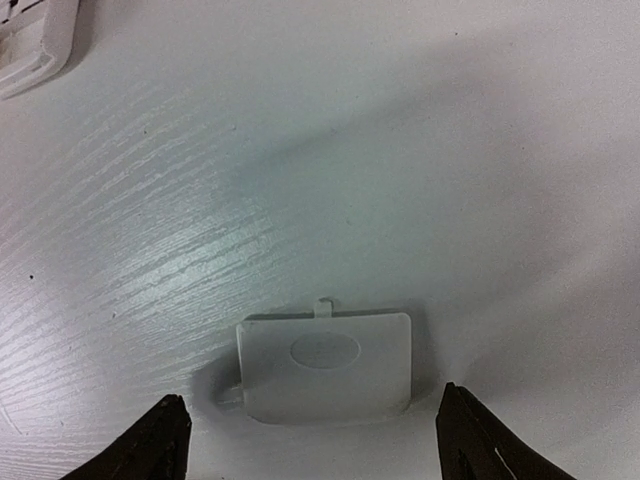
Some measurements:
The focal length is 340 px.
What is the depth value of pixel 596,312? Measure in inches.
3.6 in
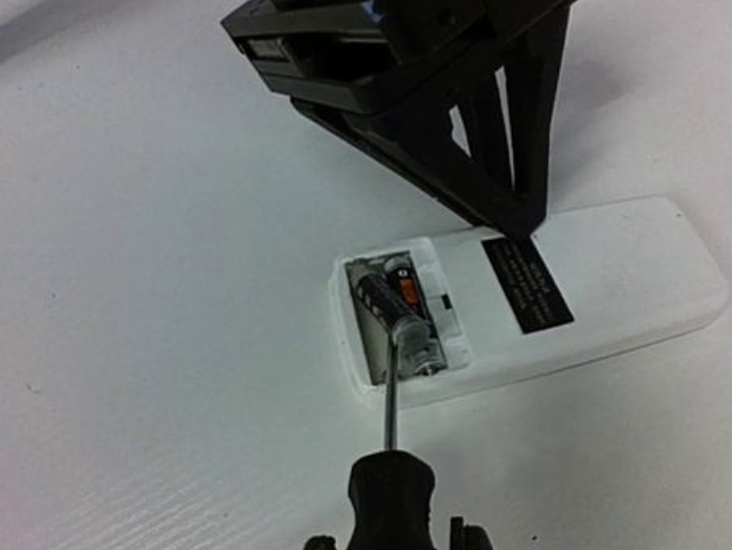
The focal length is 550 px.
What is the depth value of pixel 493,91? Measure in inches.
6.3 in
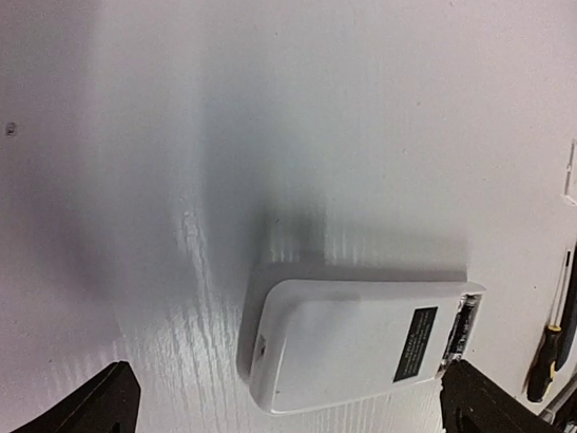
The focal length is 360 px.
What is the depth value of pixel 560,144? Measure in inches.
9.1 in
